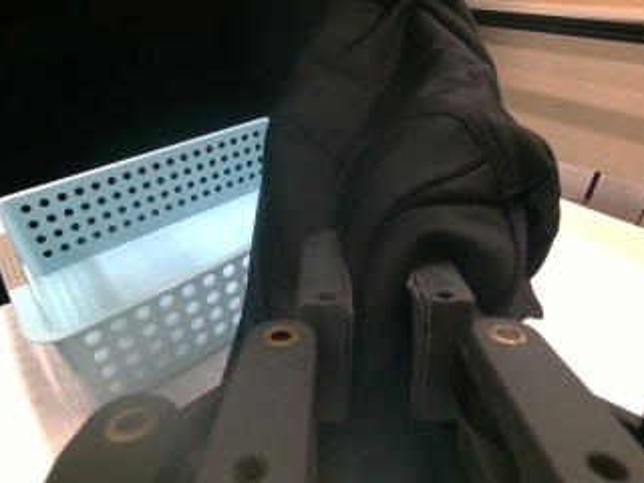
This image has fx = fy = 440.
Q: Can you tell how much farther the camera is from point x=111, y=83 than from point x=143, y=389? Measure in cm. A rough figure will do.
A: 69 centimeters
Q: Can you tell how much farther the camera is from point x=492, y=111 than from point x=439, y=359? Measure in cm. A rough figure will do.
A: 3 centimeters
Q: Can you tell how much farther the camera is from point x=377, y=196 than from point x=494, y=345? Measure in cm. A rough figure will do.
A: 4 centimeters
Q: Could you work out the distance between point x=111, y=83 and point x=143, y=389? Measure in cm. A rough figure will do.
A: 90 centimeters
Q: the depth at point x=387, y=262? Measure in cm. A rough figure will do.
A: 9 centimeters
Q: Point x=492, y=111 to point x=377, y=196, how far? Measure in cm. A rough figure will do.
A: 4 centimeters
